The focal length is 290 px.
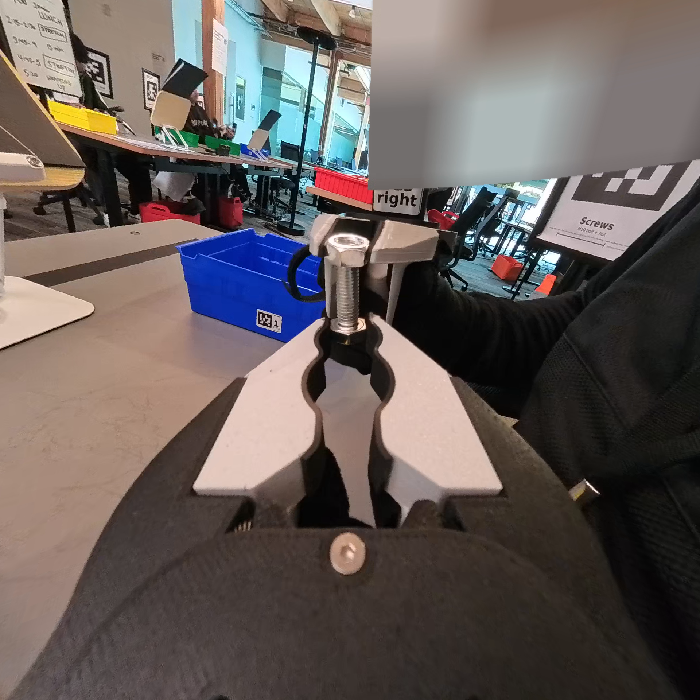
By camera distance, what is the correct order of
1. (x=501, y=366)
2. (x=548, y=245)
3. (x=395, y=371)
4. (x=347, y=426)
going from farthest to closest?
(x=548, y=245) → (x=347, y=426) → (x=501, y=366) → (x=395, y=371)

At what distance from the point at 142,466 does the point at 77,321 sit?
0.266 metres

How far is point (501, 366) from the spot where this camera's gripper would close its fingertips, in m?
0.227

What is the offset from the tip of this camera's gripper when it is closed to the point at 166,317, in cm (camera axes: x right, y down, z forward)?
(-27.7, -3.4, 29.3)

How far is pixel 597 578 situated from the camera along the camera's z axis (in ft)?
0.162

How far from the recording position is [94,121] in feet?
6.289

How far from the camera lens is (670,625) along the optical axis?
0.128 m

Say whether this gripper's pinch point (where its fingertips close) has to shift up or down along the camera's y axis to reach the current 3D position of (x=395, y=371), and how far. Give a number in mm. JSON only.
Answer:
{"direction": "down", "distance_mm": 22}

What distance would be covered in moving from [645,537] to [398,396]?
171 millimetres

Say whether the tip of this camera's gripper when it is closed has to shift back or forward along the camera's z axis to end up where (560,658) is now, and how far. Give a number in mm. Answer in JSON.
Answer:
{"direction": "back", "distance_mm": 113}

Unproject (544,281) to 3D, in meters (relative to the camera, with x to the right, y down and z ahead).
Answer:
(1.110, -0.393, 1.679)

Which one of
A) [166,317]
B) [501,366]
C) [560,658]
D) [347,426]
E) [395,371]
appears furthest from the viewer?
[166,317]

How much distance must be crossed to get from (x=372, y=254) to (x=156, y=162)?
2.675m

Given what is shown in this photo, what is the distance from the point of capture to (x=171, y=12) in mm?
4863

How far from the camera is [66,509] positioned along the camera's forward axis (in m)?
0.215

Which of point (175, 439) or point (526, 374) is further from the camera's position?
point (526, 374)

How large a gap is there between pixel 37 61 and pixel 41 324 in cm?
165.9

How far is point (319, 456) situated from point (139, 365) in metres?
0.366

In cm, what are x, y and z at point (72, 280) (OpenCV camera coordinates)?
(-43.9, -11.0, 46.4)

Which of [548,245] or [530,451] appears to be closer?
[530,451]

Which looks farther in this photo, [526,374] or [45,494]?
[526,374]

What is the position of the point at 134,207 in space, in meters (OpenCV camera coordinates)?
(-1.891, -1.247, 2.579)

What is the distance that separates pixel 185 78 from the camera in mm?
2057

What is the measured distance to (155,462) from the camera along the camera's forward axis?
68mm

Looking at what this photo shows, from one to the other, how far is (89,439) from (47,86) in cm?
185.7

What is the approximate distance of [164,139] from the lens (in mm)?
2418

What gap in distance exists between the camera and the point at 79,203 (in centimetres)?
279.5
